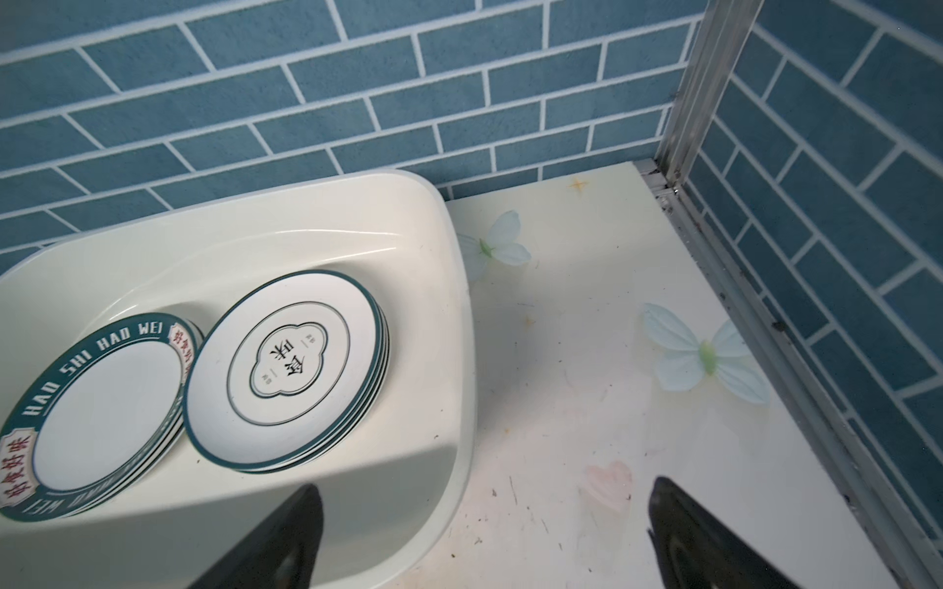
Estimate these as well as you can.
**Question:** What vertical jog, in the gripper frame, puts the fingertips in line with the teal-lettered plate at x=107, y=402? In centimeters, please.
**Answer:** 14.0 down

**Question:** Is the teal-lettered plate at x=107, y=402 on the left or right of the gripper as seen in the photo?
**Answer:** left

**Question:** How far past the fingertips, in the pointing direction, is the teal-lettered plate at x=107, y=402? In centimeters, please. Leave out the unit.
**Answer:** 18.6

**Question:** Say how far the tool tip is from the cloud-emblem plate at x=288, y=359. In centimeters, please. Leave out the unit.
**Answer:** 29.5

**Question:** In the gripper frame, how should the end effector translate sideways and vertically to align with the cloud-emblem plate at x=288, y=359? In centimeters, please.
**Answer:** 18.6 left; 10.4 down

